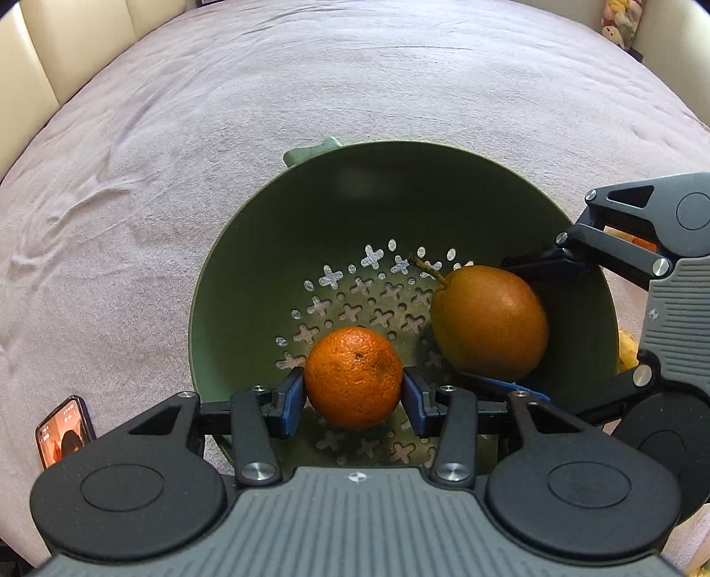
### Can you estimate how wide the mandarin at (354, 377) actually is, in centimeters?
About 4.1 cm.

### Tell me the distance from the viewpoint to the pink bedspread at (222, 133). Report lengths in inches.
Maybe 12.8 in.

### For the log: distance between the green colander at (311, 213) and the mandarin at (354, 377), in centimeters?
Around 10.2 cm.

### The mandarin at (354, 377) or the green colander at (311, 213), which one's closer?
The mandarin is in front.

